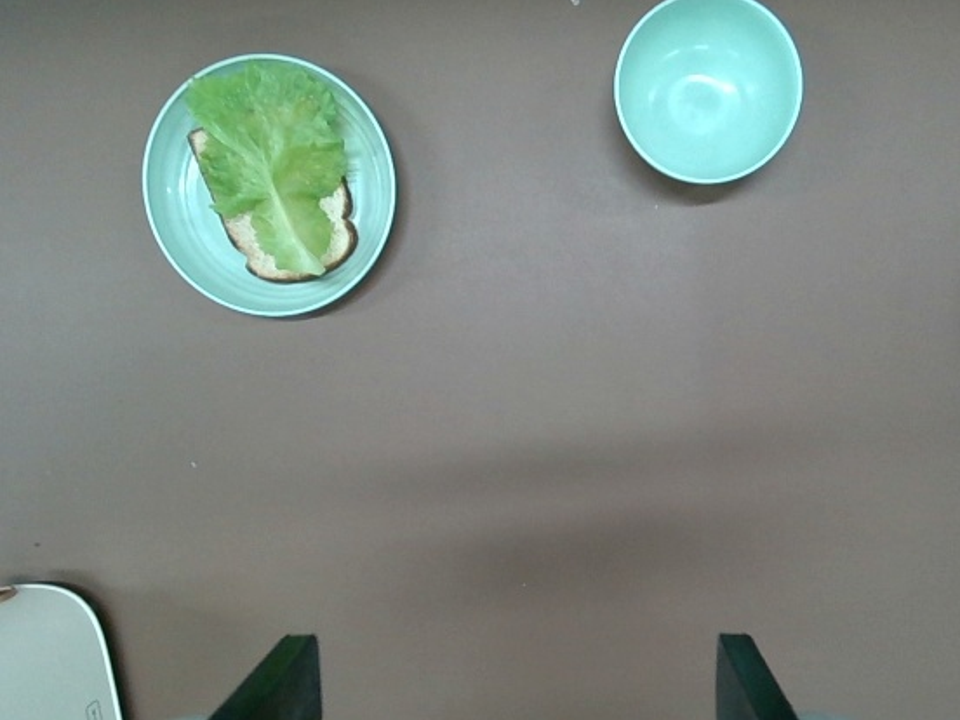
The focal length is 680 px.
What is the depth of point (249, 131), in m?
0.507
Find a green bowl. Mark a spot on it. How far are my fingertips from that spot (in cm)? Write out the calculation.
Where the fingertips would meet: at (519, 650), depth ≈ 16.4 cm
Green bowl: at (708, 75), depth ≈ 51.7 cm
Ahead = object depth − fingertip depth = 51.7 − 16.4 = 35.3 cm
Right of the fingertips ≈ 12.4 cm
Down from the fingertips ≈ -30.9 cm
Straight-line distance = √(ahead² + right² + down²) = √(35.3² + 12.4² + (-30.9)²) = 48.5 cm
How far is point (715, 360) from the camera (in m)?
0.553
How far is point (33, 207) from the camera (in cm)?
55.3
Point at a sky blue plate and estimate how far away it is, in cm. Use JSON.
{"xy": [186, 230], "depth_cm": 53.7}
